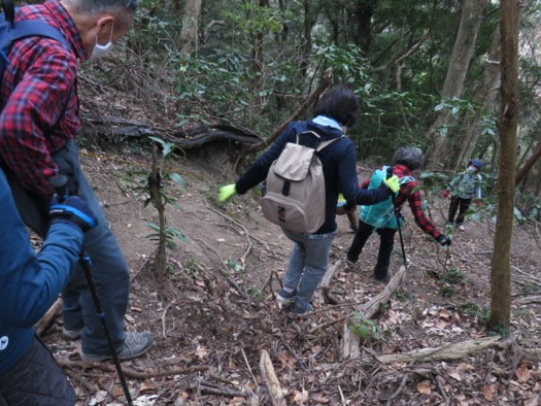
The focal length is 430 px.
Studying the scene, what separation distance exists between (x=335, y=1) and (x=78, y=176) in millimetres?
18268

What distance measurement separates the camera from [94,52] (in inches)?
96.8

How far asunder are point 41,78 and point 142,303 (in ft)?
7.38

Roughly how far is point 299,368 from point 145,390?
1.09 metres

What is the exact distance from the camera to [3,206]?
1.16 m

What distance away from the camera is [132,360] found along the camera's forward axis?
9.96 feet

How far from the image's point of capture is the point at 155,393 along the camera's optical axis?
109 inches

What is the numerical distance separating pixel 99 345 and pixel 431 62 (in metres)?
18.8

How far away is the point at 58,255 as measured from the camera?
1412mm

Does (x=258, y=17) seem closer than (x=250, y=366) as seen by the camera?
No

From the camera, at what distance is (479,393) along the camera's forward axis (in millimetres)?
2858

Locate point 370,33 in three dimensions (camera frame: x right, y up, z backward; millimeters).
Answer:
(4324, 7252, -18826)

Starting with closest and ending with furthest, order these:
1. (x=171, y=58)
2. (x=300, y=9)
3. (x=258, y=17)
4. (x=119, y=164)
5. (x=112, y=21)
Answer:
(x=112, y=21) < (x=119, y=164) < (x=171, y=58) < (x=258, y=17) < (x=300, y=9)

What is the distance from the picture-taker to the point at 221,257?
5.34 meters

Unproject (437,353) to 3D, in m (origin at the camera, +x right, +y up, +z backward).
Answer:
(1.27, -1.15, -3.14)

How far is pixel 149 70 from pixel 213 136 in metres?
1.63

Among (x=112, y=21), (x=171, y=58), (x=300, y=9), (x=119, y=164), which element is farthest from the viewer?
(x=300, y=9)

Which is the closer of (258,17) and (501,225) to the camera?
(501,225)

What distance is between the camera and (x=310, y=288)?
3.70m

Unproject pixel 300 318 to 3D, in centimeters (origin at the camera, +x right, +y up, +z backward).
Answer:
(27, -105, -382)

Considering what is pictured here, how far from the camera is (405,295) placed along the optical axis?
484cm

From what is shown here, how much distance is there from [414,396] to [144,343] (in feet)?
6.38

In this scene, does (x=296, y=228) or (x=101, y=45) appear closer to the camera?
(x=101, y=45)
